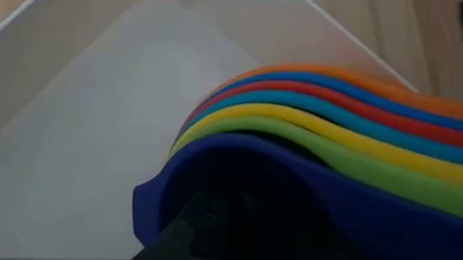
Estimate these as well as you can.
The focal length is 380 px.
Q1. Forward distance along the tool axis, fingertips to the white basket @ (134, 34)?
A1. 0.083 meters

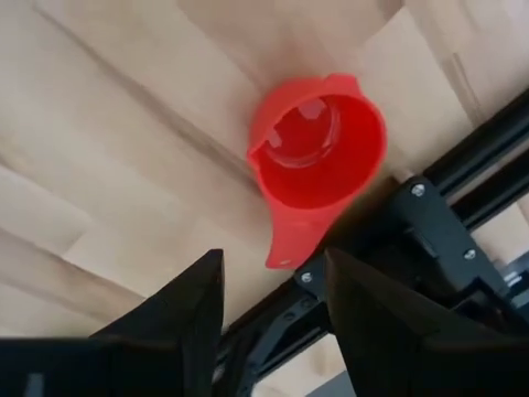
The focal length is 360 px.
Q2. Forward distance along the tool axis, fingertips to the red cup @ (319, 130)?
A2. 0.134 meters

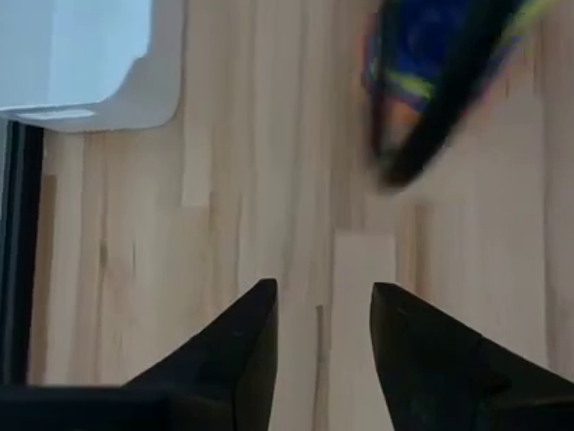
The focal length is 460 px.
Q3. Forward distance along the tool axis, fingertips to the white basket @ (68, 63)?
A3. 0.305 meters

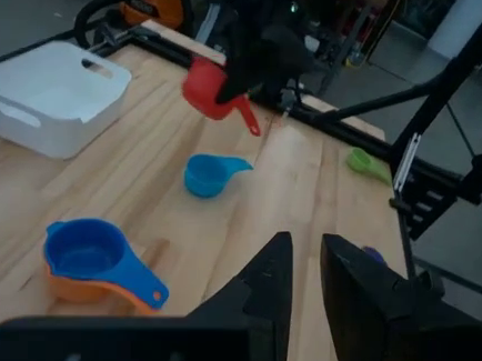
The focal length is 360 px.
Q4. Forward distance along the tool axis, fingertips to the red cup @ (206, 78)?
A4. 0.341 meters

